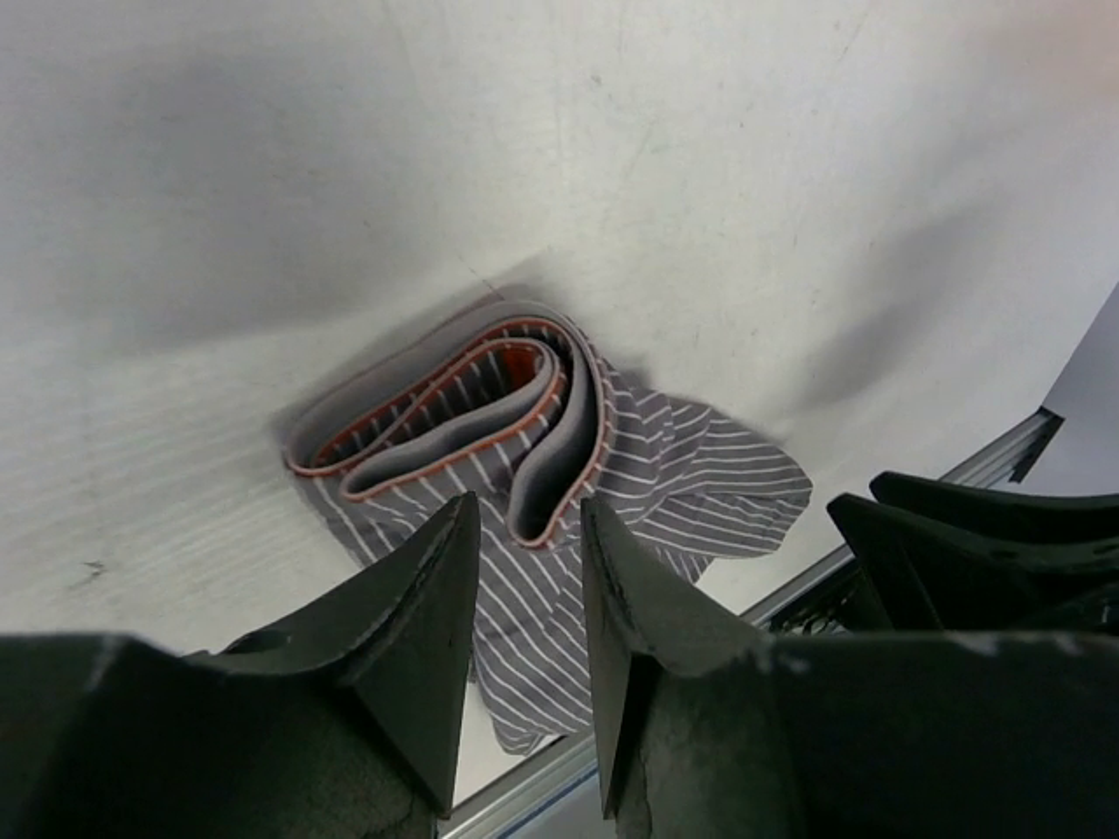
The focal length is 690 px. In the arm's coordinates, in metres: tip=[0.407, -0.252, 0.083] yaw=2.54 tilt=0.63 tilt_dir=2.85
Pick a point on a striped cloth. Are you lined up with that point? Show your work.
Striped cloth: pixel (502, 406)
Going straight down, the gripper lands at: (423, 382)
Error right in the picture ≈ 0.013 m
Error up in the picture ≈ -0.002 m
Picture right, in the arm's axes = (cos(yaw), sin(yaw)) = (cos(2.54), sin(2.54)) = (-0.824, 0.566)
Picture up, in the arm's axes = (-sin(yaw), cos(yaw)) = (-0.566, -0.824)
Move = error right × picture right + error up × picture up = 0.013 × (-0.824, 0.566) + (-0.002) × (-0.566, -0.824) = (-0.010, 0.009) m
Goal = tip + move = (0.407, -0.252) + (-0.010, 0.009) = (0.397, -0.243) m
Distance to move = √((-0.010)² + 0.009²) = 0.013 m
Lined up (within 0.02 m)? 0.013 < 0.02, so yes
